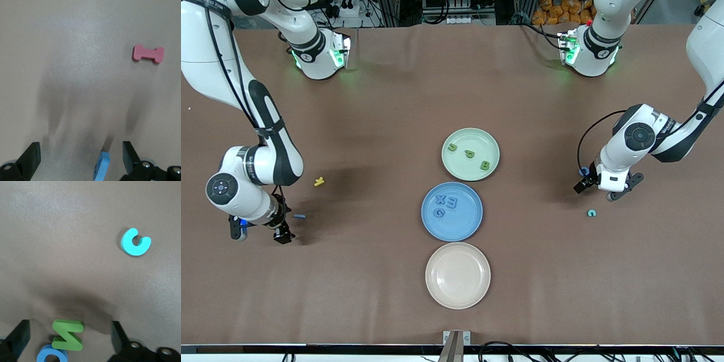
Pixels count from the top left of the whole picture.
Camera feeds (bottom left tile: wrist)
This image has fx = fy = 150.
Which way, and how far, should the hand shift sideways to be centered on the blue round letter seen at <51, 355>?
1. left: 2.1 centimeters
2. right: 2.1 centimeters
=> 1
